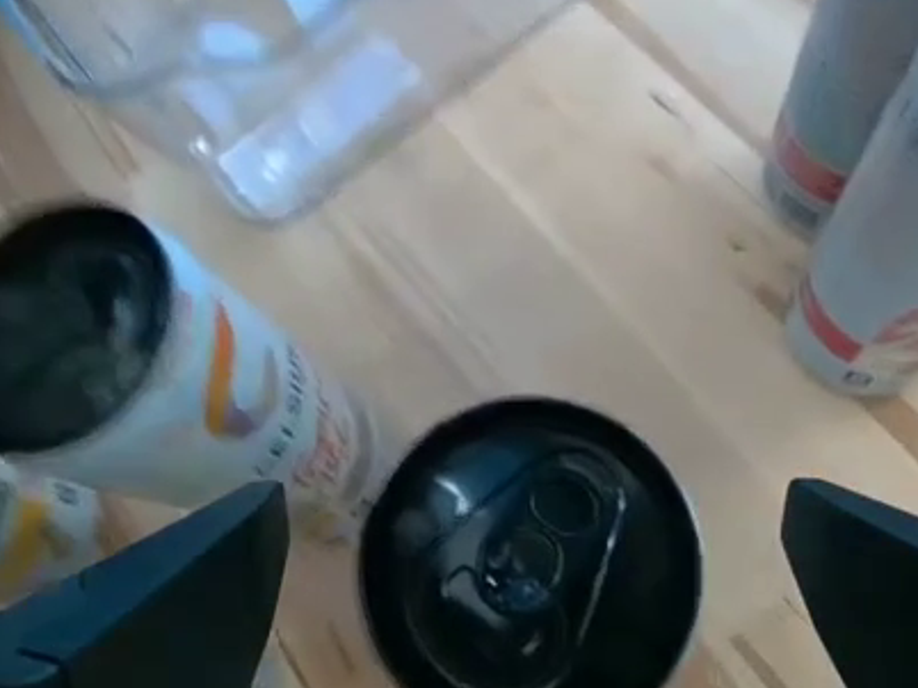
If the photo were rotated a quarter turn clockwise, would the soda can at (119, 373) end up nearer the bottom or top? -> Top.
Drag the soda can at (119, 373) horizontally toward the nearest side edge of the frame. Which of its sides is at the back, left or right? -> Right.
